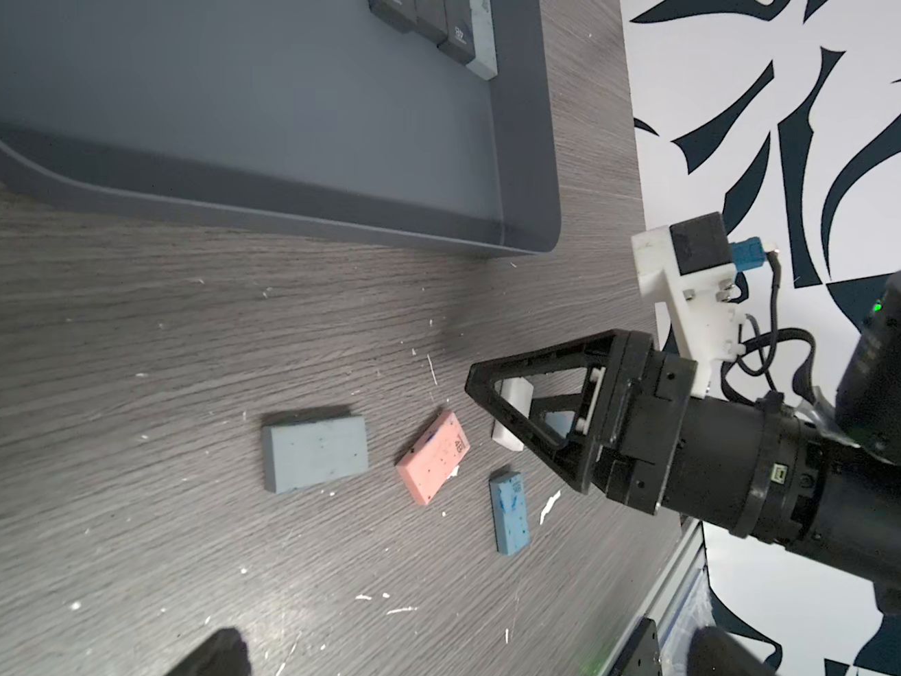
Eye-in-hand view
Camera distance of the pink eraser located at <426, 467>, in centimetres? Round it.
24 cm
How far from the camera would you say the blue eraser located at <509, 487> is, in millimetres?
298 mm
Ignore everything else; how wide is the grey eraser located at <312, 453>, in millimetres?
25 mm
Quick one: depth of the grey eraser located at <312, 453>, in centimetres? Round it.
19 cm
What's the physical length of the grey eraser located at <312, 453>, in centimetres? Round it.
5 cm
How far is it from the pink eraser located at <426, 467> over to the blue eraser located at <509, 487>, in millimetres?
76 mm
